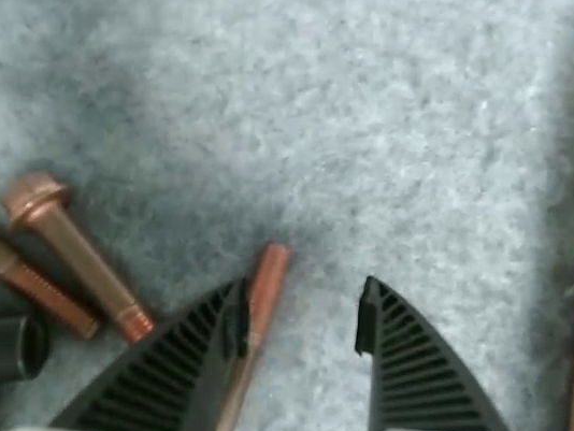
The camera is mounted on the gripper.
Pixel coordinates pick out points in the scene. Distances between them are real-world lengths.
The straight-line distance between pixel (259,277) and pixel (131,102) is 67 mm.
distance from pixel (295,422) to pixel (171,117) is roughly 96 mm
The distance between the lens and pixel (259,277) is 138 mm.
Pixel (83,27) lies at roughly 152 mm from the camera.
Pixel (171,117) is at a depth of 150 mm.
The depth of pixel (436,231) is 153 mm.
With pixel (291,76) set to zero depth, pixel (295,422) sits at -23 mm.
